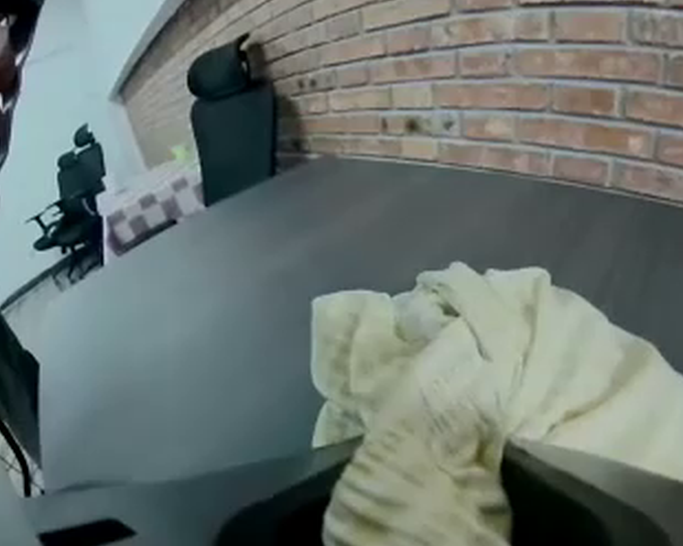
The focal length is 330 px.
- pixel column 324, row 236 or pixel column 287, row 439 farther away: Pixel column 324, row 236.
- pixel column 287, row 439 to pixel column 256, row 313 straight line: 17.9 cm.
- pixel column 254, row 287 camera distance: 45.4 cm.
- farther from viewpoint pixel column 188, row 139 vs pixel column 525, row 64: Pixel column 188, row 139.
